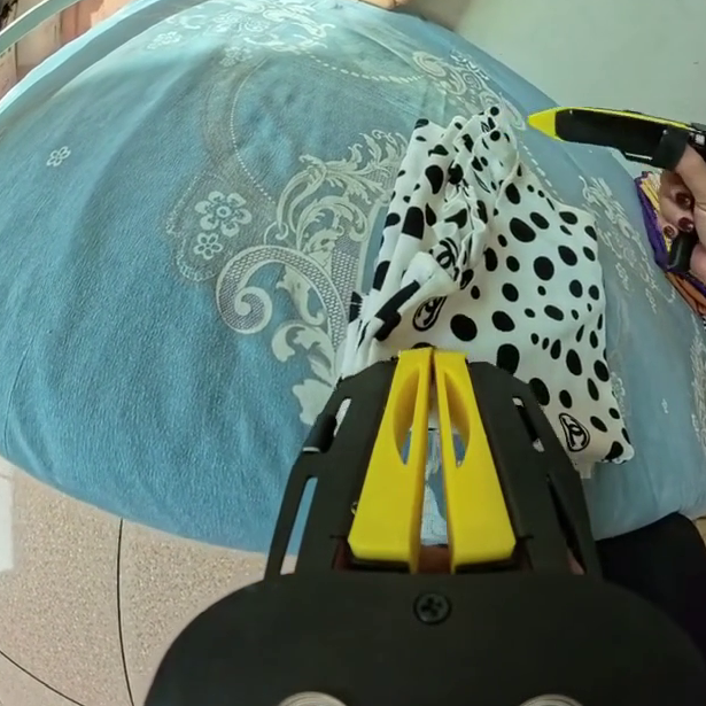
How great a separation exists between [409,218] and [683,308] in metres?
0.86

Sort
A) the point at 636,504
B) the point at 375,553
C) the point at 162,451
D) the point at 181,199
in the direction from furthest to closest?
the point at 636,504, the point at 181,199, the point at 162,451, the point at 375,553

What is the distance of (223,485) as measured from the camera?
16.9 centimetres

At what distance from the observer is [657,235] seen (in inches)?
21.65

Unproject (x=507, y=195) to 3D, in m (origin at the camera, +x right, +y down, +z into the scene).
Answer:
(0.162, -0.178, 0.303)

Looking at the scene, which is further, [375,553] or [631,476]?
[631,476]

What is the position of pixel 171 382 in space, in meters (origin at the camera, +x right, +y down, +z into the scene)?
(-0.107, 0.016, 0.176)

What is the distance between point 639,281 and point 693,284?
0.31 m

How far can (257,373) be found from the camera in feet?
0.64

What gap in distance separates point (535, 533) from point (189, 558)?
0.78 meters

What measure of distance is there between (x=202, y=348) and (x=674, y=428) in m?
0.64

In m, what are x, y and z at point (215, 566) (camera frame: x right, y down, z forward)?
(-0.329, 0.451, 0.595)

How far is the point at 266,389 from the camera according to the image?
0.19m

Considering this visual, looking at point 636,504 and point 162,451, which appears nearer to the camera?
point 162,451

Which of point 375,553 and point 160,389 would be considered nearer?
point 375,553

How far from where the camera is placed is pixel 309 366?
0.678ft

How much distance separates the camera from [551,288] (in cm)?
27.9

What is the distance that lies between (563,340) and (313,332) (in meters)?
0.23

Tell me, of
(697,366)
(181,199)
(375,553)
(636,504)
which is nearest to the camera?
(375,553)

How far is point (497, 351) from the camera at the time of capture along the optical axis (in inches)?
9.25

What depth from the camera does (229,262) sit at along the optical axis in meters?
0.21

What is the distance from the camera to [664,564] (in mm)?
231

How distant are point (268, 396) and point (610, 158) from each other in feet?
3.59
